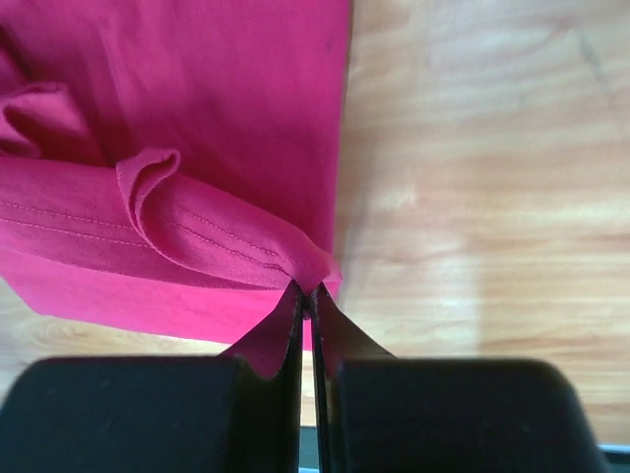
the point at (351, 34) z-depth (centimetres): 14.4
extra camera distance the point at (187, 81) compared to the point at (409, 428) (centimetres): 13.0
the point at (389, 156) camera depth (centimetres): 17.7
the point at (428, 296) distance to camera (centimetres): 24.1
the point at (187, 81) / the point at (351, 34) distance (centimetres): 7.0
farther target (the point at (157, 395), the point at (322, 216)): point at (322, 216)
